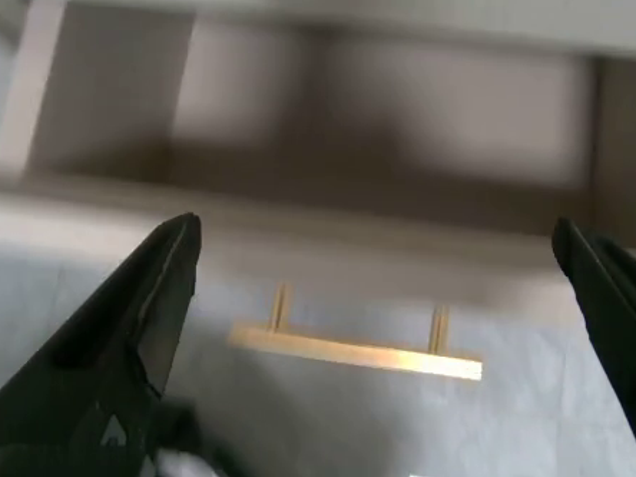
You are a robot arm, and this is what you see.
Prompt: distance from camera to point <599, 381> (cm)? Format: JSON
Response: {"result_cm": 63}

Prompt: I need to know which of point <347, 424> and point <308, 182> is farther from the camera. Format: JSON
Response: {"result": "point <347, 424>"}

Prompt: depth of point <245, 295>
Use cm. Format: JSON
Response: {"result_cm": 73}

Prompt: Checking: how far is point <198, 403> from my camera right now (cm)? Format: JSON
Response: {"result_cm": 70}

